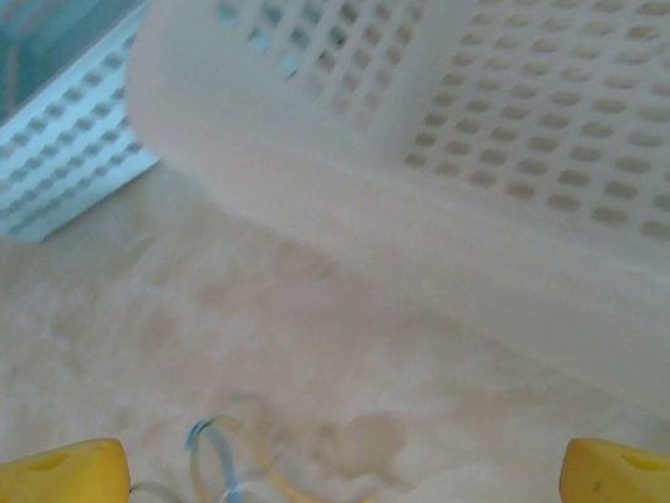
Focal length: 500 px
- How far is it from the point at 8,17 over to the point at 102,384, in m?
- Looks like 0.317 meters.
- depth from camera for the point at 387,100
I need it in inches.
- It's 8.5 inches away.
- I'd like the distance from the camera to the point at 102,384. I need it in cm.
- Looks like 28.7 centimeters.
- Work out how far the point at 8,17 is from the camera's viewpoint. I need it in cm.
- Around 40.9 centimeters.
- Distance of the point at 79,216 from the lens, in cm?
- The point at 79,216 sits about 34.7 centimeters away.
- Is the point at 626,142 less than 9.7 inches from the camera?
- Yes.
